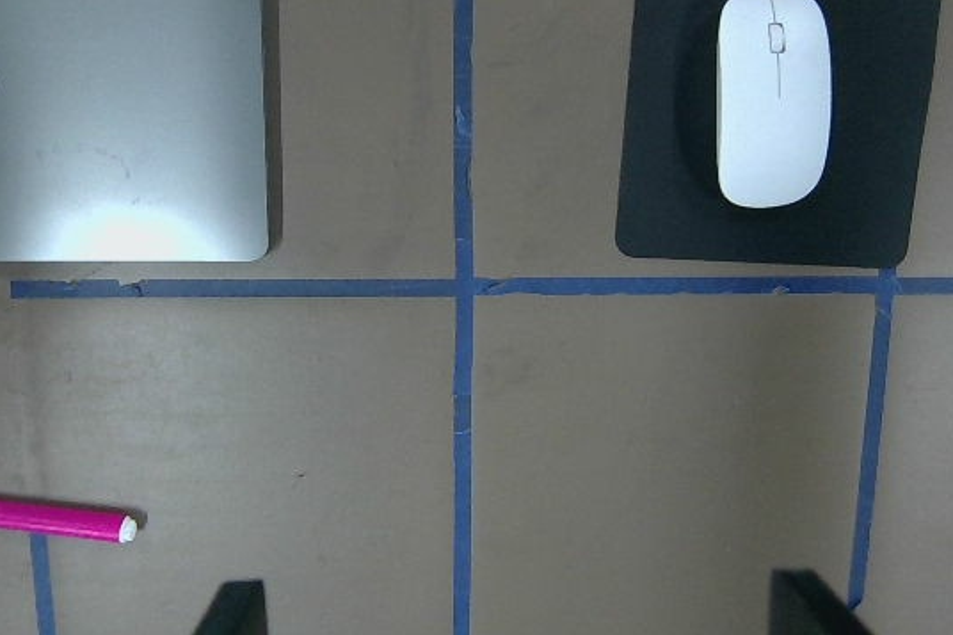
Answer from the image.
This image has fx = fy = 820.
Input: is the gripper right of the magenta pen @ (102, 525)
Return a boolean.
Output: true
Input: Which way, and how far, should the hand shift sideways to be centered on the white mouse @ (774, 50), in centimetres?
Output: With respect to the gripper tips, the lateral displacement of the white mouse @ (774, 50) is 15.0 cm right.
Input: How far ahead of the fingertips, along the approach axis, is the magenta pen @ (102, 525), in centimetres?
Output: The axial distance from the jaws to the magenta pen @ (102, 525) is 30.0 cm.
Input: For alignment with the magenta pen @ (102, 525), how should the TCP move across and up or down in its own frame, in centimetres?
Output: In the gripper's own frame, pointing the fingers straight at the magenta pen @ (102, 525) calls for a shift of 21.2 cm left and 10.1 cm down.
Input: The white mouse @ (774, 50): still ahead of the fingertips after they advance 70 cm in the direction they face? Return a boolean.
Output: false
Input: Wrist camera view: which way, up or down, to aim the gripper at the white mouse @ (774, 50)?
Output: Seen from the hand camera, aiming at the white mouse @ (774, 50) calls for a shift up.
